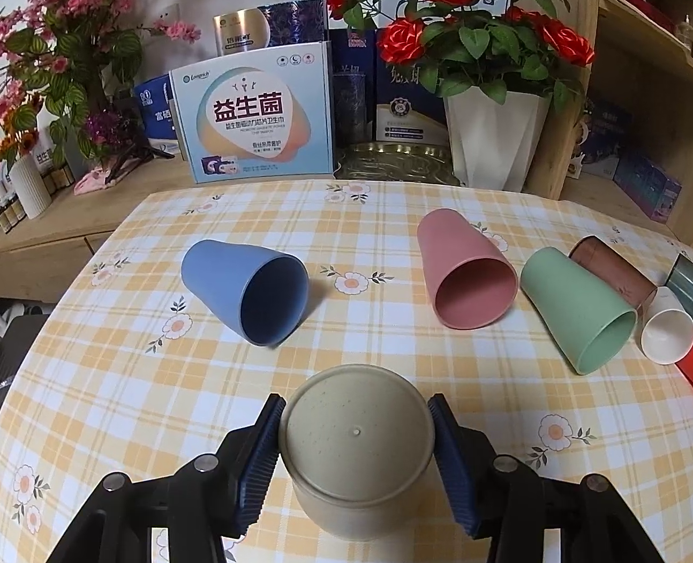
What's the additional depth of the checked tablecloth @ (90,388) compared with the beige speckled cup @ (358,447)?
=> 126mm
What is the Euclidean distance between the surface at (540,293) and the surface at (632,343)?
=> 131mm
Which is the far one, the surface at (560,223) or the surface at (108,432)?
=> the surface at (560,223)
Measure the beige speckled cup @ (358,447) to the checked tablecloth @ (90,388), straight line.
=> 270mm
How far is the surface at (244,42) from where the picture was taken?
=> 485mm
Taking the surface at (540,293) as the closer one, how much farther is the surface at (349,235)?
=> 113mm
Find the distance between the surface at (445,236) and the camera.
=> 261mm
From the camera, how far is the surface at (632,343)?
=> 236mm
